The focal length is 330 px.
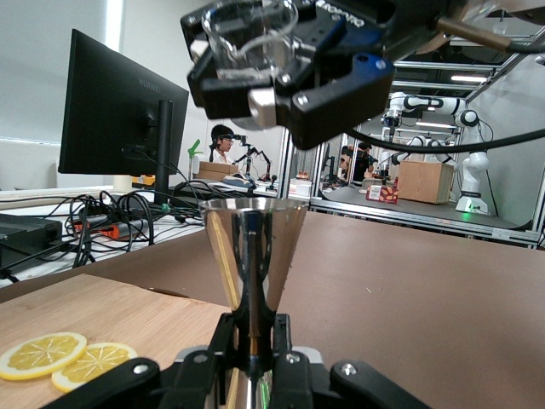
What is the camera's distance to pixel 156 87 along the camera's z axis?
1.040 meters

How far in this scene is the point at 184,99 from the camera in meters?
1.247

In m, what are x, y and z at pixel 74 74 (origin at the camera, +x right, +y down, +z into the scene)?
(-0.456, -0.303, 0.741)

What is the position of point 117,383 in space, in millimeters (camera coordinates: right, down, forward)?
(-49, 54, 101)

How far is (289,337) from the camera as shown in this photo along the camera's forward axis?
138mm

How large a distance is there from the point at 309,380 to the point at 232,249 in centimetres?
5.0

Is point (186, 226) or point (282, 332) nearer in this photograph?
point (282, 332)

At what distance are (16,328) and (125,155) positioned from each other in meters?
0.731

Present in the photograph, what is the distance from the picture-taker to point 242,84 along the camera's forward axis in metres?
0.187

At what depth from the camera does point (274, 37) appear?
0.604ft

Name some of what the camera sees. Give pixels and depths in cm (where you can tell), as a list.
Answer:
- jigger [253,243]: 11.5 cm
- glass [249,38]

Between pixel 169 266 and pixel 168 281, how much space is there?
0.072 m

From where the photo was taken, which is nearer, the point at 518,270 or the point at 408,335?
the point at 408,335

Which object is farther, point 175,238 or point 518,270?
point 518,270

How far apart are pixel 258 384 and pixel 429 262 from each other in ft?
2.529

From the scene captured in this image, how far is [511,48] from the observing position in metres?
0.212

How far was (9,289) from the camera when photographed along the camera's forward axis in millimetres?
393

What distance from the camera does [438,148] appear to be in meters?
0.332
